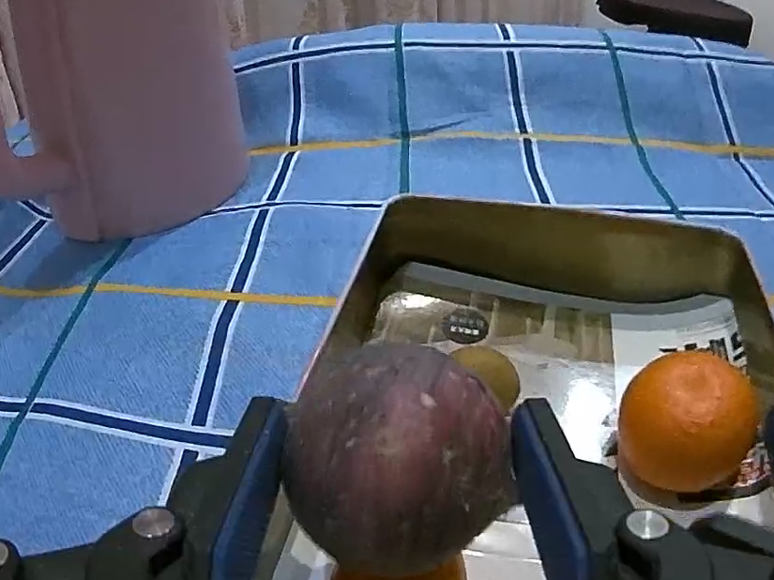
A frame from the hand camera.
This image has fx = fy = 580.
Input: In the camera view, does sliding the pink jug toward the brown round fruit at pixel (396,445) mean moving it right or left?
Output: Right.
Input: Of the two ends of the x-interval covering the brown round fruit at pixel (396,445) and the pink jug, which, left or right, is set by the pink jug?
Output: Left.
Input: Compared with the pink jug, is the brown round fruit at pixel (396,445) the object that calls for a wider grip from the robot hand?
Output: No.
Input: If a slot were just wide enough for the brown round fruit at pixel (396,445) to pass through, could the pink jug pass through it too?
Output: No.
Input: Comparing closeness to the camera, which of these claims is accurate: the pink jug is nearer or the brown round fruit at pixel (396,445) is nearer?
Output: The brown round fruit is nearer.
